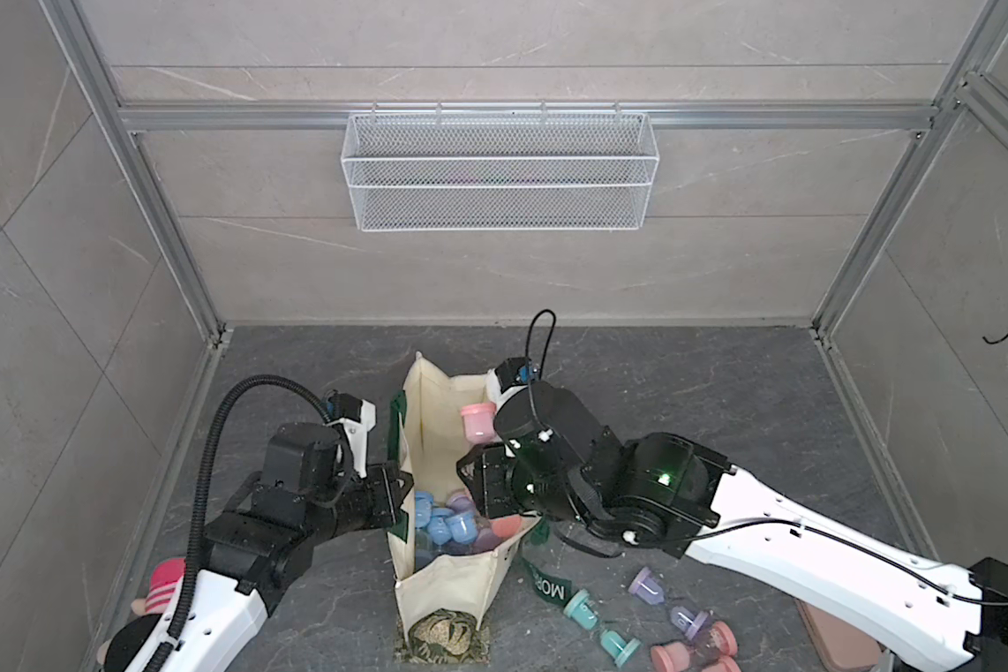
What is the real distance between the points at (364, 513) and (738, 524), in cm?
37.6
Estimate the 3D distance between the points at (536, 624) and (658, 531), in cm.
47.8
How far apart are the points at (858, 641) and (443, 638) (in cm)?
54.1
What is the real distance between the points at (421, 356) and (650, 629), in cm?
48.3
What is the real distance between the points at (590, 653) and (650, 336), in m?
0.602
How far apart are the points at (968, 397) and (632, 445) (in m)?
0.692
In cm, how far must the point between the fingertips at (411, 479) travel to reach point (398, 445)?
6.3
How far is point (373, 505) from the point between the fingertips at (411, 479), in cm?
10.4
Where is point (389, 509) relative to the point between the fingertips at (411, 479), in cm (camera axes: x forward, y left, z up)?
-10.8, 1.0, -1.5
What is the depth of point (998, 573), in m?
0.434
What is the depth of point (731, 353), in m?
1.202
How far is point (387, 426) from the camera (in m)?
0.853
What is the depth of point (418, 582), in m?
0.680
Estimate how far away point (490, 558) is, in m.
0.704
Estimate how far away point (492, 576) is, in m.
0.719
